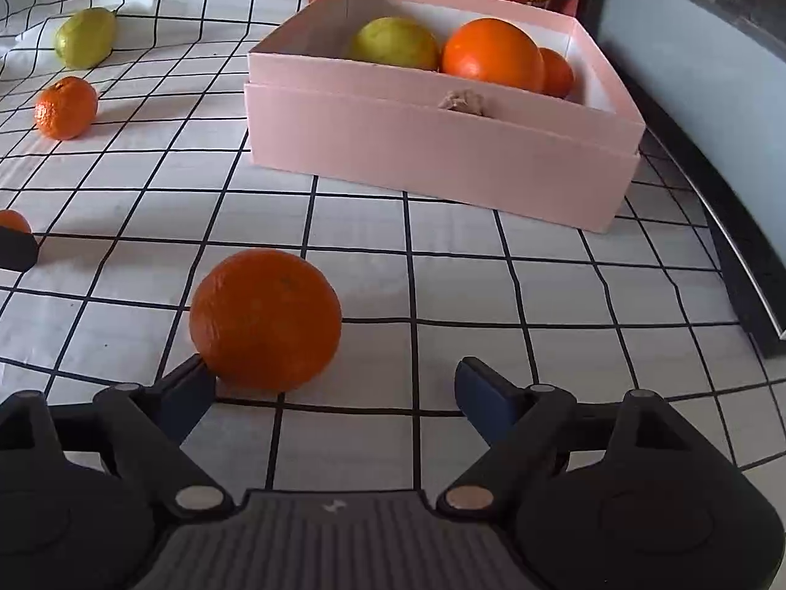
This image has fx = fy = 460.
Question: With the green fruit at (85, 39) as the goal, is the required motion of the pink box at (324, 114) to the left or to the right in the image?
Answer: left

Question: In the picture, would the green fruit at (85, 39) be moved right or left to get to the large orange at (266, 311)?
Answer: right

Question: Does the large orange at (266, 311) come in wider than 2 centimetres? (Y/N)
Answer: Y

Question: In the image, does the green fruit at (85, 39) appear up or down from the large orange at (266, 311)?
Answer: up

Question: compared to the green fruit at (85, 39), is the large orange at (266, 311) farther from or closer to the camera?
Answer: closer

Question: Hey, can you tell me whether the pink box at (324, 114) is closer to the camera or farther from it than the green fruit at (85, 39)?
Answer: closer

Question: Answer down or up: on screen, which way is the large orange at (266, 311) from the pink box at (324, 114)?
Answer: down

